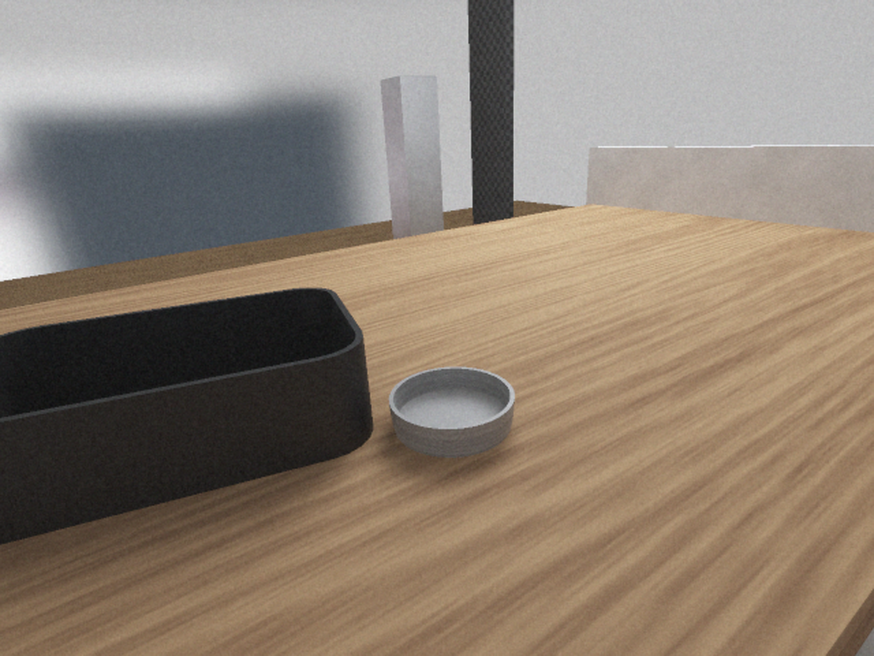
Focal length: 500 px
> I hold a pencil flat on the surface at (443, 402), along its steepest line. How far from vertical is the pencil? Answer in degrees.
90 deg
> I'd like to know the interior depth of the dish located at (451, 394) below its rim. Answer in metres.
0.014 m
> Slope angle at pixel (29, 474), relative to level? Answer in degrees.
90 deg
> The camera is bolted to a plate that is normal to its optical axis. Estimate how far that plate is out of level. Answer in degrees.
69 deg
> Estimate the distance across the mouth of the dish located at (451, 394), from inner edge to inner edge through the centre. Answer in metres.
0.065 m
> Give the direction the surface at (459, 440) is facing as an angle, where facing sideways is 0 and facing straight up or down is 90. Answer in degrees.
5 deg
